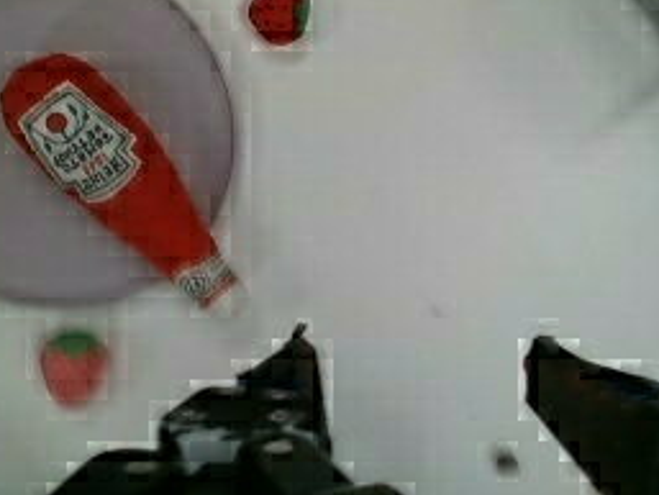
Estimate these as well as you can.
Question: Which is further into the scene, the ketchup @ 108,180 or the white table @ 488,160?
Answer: The white table

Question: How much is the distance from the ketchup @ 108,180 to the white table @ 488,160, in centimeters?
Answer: 26.7 cm

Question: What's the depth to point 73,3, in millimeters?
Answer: 522 mm

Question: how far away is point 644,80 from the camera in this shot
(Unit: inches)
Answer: 22.8 in

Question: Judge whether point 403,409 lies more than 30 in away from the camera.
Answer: No

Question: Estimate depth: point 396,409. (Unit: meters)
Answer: 0.566 m

